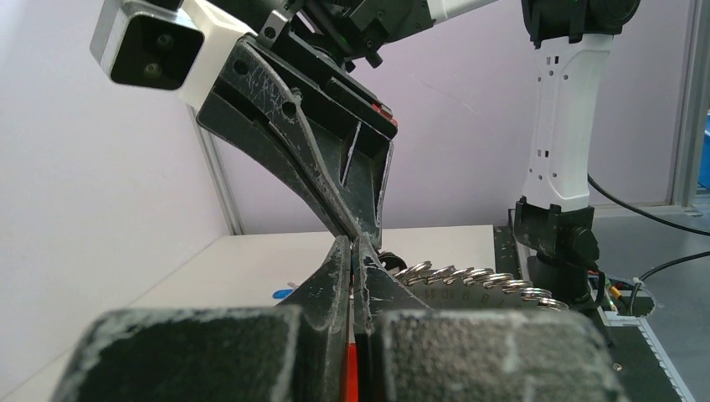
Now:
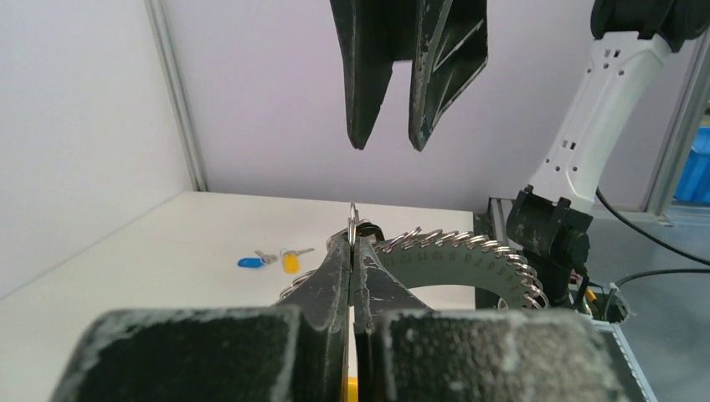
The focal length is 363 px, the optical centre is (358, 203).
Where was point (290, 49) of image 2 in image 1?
hidden
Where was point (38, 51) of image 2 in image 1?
[96, 130]
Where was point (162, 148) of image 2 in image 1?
[200, 200]
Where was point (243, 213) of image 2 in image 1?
[275, 251]
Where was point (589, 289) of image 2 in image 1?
[612, 285]
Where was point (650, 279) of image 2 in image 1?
[678, 270]
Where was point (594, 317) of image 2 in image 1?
[620, 313]
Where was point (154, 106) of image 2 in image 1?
[190, 163]
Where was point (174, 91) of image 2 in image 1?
[207, 148]
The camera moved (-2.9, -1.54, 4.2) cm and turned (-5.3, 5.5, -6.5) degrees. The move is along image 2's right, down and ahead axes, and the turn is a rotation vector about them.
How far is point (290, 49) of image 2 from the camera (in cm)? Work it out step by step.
Match in image 1: hidden, so can't triangulate
Depth by eye ≈ 75.6 cm
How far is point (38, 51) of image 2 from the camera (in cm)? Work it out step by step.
Match in image 1: (96, 130)
Lens distortion: small
Without the rotation = (96, 130) rotated by (5.3, -5.5, 6.5) degrees = (44, 52)
Shift in x = 44 − 38 = 6 px, too small to triangulate
Depth by eye ≈ 57.5 cm
